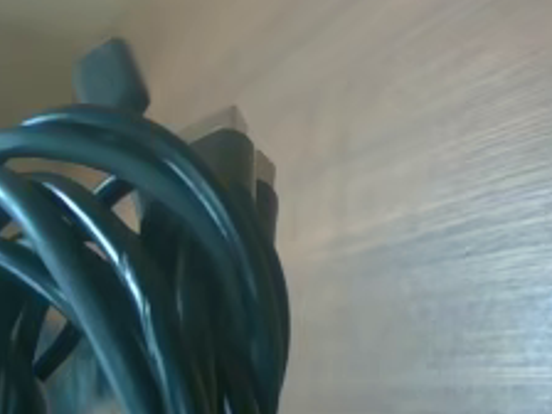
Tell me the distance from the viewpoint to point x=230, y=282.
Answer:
9.3cm
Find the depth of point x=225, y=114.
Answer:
58.7cm
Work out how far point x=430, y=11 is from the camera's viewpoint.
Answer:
39.6cm
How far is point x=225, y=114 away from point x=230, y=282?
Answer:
50.1cm
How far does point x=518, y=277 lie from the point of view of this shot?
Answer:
30.4cm
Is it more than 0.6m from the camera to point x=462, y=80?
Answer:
No
